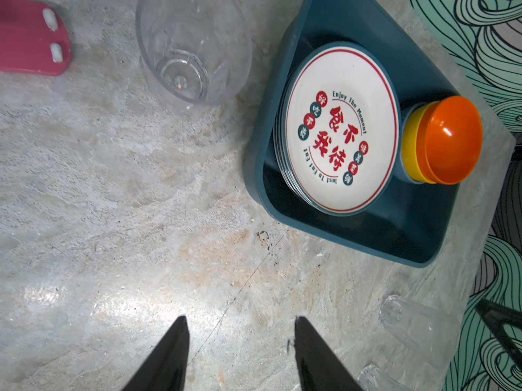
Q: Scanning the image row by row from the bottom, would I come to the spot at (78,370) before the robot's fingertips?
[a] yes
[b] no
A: a
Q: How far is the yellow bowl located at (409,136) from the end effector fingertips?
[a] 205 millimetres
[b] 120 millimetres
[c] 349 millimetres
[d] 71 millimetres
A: c
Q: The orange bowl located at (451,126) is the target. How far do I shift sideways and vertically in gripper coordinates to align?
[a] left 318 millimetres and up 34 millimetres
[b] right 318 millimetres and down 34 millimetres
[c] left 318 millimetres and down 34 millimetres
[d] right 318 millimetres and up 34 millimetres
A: d
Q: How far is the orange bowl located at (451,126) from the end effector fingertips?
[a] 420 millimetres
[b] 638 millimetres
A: a
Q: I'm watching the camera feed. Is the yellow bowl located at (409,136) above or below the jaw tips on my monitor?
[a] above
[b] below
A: a
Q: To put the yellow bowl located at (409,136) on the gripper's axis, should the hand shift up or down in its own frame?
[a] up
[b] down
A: a
